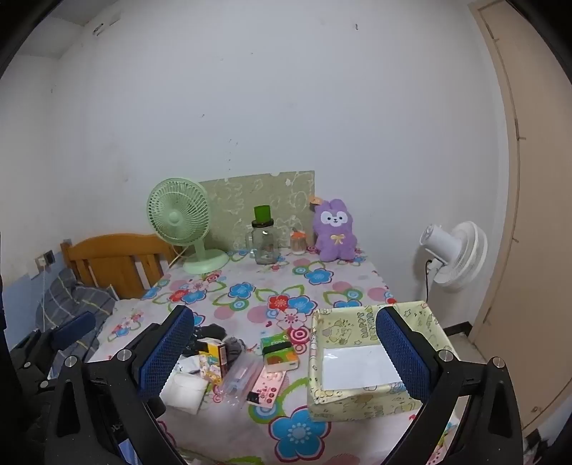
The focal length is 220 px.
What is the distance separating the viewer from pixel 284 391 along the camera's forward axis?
0.288 meters

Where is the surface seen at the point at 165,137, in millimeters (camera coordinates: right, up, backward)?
(-463, 418, -694)

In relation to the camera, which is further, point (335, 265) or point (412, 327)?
point (335, 265)

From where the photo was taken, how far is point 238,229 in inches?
32.51

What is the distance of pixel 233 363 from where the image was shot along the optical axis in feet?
1.037

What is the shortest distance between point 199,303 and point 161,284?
208mm

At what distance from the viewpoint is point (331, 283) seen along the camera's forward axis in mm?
575

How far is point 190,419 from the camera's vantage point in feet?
0.757

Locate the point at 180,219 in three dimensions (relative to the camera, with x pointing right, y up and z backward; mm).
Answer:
(-294, 74, -575)

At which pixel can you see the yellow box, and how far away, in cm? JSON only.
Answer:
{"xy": [358, 365], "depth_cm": 30.2}

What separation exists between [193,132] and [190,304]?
1.974ft

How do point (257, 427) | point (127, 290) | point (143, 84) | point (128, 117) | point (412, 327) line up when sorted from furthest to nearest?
1. point (127, 290)
2. point (128, 117)
3. point (143, 84)
4. point (412, 327)
5. point (257, 427)

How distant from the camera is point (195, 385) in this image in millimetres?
290

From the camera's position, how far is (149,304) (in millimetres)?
523

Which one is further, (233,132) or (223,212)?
(223,212)

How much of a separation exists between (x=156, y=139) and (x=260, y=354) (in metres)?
0.840

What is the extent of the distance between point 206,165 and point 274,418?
78.3 centimetres

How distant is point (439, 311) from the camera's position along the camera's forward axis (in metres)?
0.958
